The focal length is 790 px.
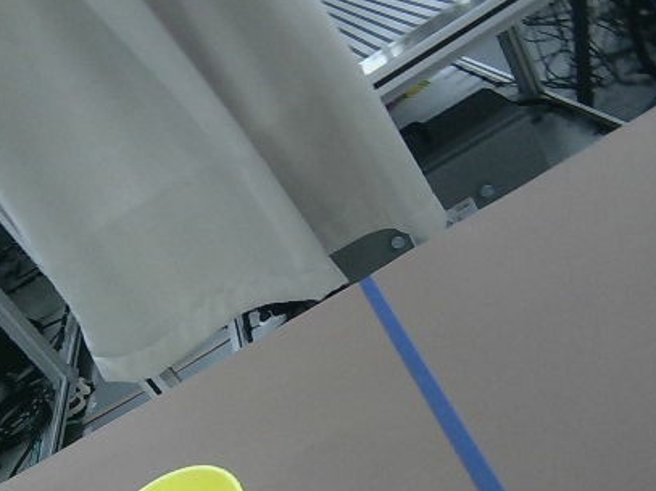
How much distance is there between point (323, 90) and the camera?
0.72m

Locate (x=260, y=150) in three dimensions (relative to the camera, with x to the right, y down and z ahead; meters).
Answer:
(-0.064, -0.090, 0.758)

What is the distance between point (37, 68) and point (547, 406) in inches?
20.96

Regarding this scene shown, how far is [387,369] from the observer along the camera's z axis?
448 mm

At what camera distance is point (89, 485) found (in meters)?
0.52

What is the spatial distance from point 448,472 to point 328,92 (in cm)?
44.2

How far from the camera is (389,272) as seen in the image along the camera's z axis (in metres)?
0.53

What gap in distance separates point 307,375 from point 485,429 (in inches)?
5.53

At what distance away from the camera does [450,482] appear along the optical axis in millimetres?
354

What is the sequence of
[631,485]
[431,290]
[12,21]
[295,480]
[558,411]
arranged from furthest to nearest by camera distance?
[12,21] > [431,290] > [295,480] > [558,411] > [631,485]

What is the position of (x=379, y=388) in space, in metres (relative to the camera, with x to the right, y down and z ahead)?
(0.029, 0.080, 0.437)

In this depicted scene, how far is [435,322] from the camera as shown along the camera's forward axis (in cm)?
46.3

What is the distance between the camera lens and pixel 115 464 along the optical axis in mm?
518

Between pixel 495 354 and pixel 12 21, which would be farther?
pixel 12 21

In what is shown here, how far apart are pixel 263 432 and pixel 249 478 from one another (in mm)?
36

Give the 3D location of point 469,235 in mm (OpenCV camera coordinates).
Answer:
(94, -6, 524)

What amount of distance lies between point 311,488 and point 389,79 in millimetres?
638

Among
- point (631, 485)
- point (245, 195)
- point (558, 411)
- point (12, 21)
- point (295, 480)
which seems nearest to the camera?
point (631, 485)

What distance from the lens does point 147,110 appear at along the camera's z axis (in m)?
0.72

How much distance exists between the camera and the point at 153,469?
1.589ft

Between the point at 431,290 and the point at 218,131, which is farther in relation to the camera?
the point at 218,131

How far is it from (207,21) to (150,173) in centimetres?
14.5

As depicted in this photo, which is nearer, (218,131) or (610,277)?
(610,277)
